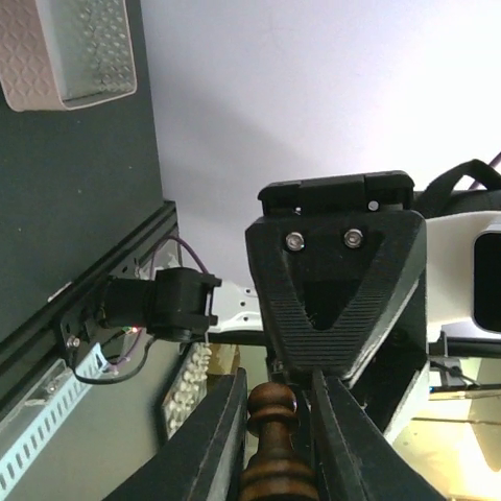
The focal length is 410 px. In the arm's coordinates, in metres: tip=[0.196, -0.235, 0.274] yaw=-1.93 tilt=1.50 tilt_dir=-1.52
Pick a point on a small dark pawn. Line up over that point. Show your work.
Small dark pawn: at (277, 475)
Going straight down, the gripper lands at: (279, 394)
Error right in the picture ≈ -0.019 m
Error up in the picture ≈ -0.009 m
Picture right, in the arm's axes = (cos(yaw), sin(yaw)) = (cos(-1.93), sin(-1.93)) = (-0.352, -0.936)
Picture up, in the arm's axes = (-sin(yaw), cos(yaw)) = (0.936, -0.352)
Move = error right × picture right + error up × picture up = -0.019 × (-0.352, -0.936) + (-0.009) × (0.936, -0.352) = (-0.002, 0.021) m
New position = tip + move = (0.196, -0.235) + (-0.002, 0.021) = (0.194, -0.214) m
Length of the move = √((-0.002)² + 0.021²) = 0.021 m
Lined up before moving (within 0.02 m)? 0.021 ≥ 0.02, so no
